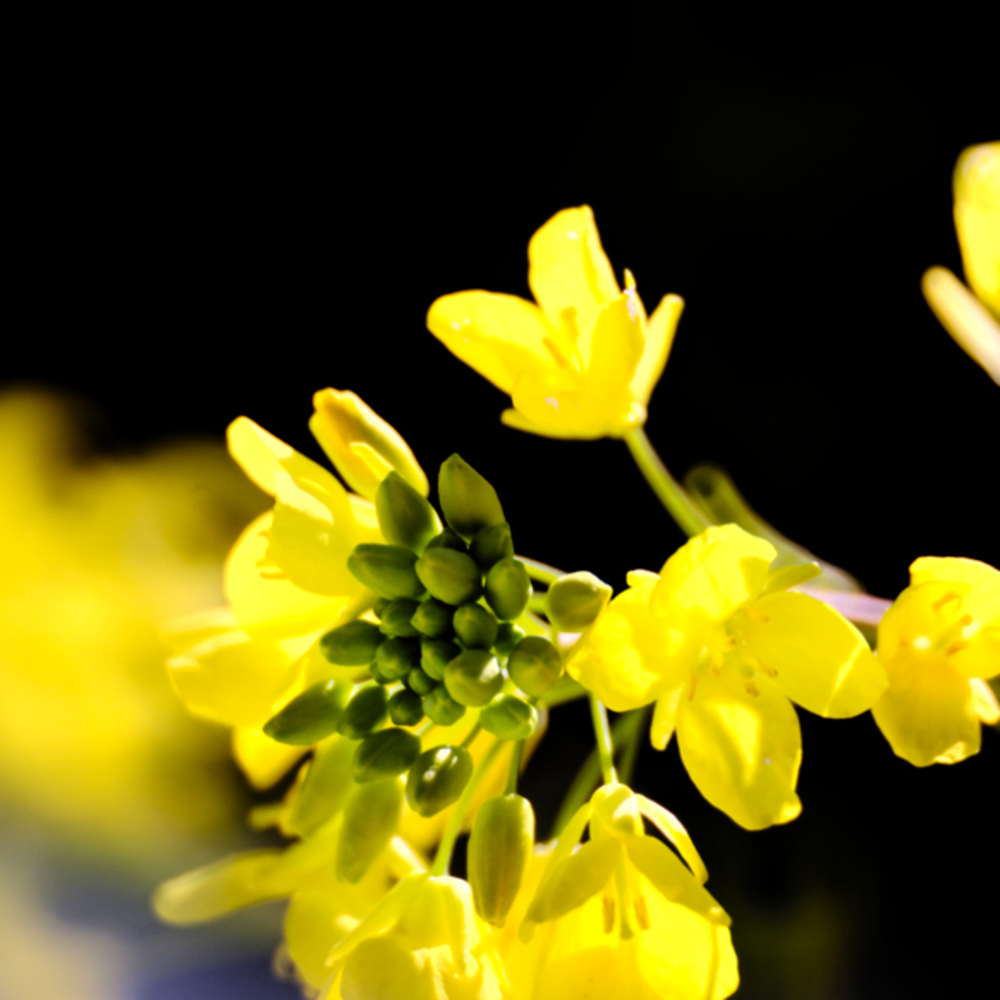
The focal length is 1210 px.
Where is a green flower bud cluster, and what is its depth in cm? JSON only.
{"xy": [418, 664], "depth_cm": 7.0}
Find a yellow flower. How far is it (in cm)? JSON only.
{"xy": [286, 578], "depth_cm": 7.2}
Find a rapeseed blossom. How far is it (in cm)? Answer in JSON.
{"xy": [729, 669], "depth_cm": 6.6}
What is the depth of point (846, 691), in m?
0.062
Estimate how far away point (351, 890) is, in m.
0.078
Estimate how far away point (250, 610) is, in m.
0.075
